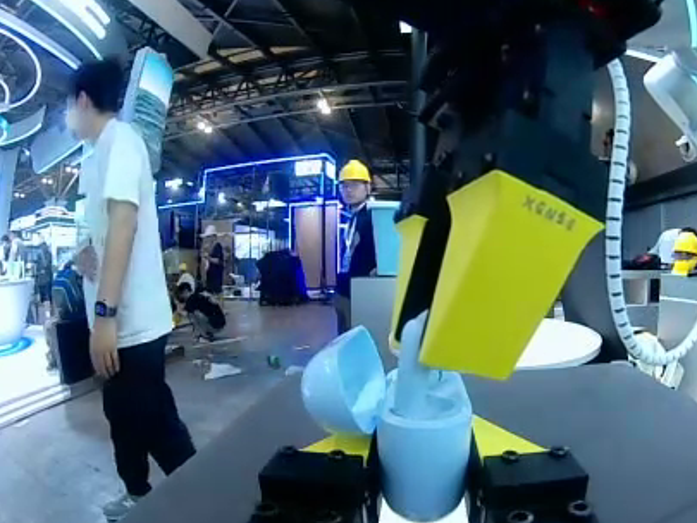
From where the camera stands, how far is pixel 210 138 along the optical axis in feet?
20.795

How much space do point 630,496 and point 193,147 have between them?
739.6 cm

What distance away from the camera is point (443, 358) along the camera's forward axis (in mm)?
66

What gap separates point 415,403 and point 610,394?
529 millimetres

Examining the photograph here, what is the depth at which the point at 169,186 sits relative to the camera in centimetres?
627.2

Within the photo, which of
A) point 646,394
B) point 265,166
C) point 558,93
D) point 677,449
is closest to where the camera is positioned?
point 558,93

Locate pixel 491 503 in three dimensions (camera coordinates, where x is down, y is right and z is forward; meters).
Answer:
(0.057, 0.031, 0.066)

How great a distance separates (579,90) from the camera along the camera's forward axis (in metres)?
0.057

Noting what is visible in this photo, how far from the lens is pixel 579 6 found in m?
0.060

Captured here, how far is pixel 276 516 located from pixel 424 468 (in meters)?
0.040

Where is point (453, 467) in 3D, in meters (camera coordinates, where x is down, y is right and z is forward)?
(0.054, 0.026, 0.082)

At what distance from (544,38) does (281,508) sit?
12.2 centimetres

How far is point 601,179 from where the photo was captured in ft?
0.178

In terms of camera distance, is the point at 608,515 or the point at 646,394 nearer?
the point at 608,515

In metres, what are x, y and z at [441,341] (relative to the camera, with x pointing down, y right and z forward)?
(0.015, 0.017, 0.064)

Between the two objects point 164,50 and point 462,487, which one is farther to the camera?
point 164,50

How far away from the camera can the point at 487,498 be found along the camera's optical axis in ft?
0.220

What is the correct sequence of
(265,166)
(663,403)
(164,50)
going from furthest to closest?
(265,166) → (164,50) → (663,403)

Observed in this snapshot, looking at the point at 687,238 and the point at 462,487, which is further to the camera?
the point at 687,238

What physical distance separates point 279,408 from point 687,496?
0.510 metres

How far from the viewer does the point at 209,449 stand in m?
0.362

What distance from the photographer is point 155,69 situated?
9.197 feet

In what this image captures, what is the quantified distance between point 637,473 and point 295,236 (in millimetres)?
5828
